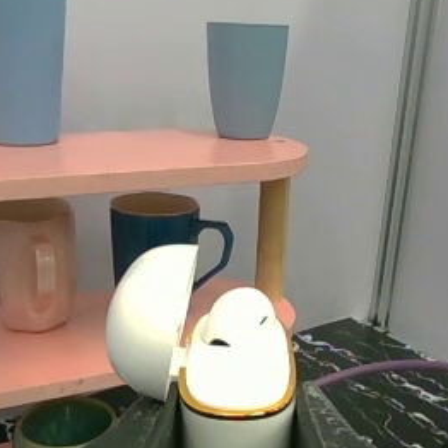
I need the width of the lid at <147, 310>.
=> In reality, the lid at <147, 310> is 1.4 cm wide.
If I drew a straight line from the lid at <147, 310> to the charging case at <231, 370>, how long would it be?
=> Straight-line distance, the lid at <147, 310> to the charging case at <231, 370>: 1.9 cm.
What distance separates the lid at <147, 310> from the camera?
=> The lid at <147, 310> lies at roughly 12.0 cm from the camera.
